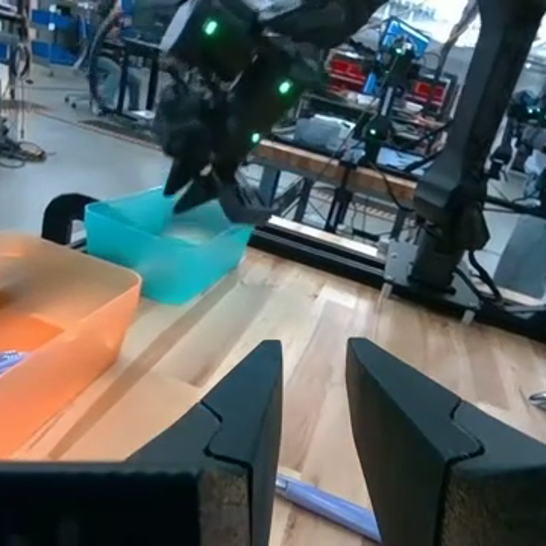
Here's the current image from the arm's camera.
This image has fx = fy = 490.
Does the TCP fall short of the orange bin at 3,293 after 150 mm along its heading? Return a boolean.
true
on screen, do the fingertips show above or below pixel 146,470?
above
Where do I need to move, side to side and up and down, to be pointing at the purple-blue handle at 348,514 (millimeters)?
32 to the right, 173 down
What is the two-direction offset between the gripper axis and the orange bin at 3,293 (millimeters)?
230 to the left, 91 down
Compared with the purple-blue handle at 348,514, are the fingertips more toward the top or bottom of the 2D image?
top
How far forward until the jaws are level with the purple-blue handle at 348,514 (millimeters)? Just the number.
126
